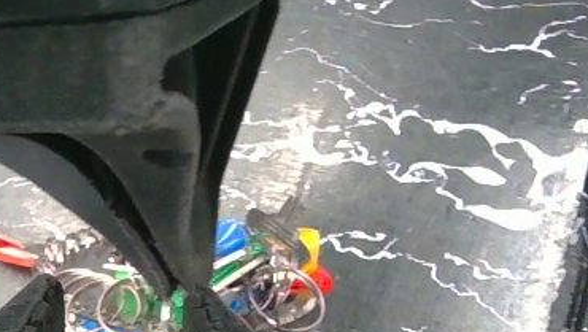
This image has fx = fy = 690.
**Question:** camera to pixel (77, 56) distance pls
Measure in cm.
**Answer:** Approx. 6.9cm

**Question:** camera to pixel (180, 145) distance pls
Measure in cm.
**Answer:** Approx. 10.6cm

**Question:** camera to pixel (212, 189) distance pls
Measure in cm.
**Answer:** Approx. 16.8cm

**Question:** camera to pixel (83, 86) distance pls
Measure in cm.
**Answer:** Approx. 7.0cm

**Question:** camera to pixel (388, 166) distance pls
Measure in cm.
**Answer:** Approx. 30.7cm

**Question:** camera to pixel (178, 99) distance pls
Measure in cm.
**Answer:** Approx. 9.2cm

